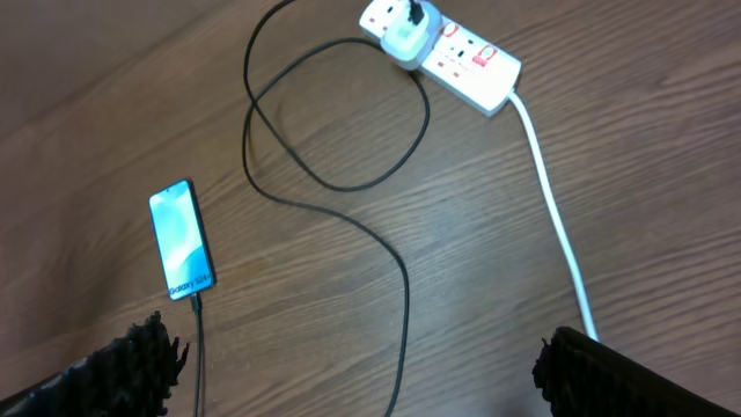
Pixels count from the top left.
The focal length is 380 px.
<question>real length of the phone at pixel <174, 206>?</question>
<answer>6.1 inches</answer>
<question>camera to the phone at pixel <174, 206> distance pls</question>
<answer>20.9 inches</answer>
